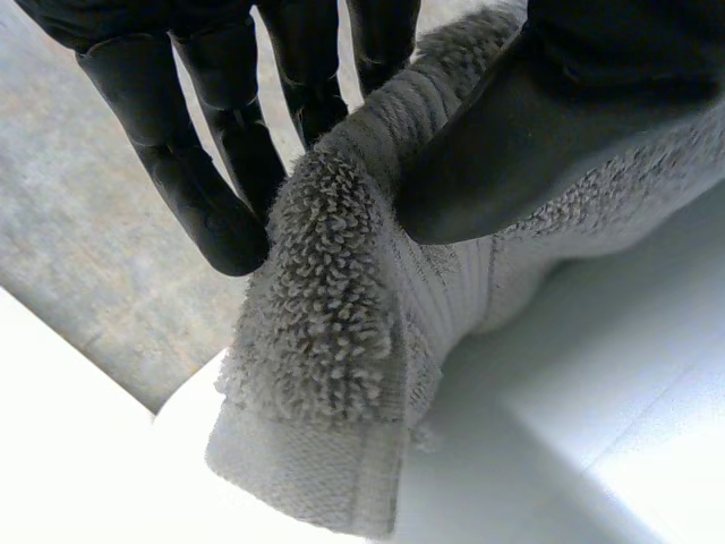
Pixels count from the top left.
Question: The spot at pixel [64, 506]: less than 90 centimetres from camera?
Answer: Yes.

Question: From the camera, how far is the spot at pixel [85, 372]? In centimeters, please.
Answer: Around 59.9 centimetres.

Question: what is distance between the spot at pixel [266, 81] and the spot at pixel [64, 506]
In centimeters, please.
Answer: Around 55.3 centimetres.

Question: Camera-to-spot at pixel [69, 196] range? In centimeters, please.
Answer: Around 58.5 centimetres.

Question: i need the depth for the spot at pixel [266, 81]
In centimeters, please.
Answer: Around 62.3 centimetres.

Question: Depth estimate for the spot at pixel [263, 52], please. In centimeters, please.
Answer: Around 61.4 centimetres.

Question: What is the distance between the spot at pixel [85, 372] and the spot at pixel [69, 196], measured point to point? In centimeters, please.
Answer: Around 23.7 centimetres.

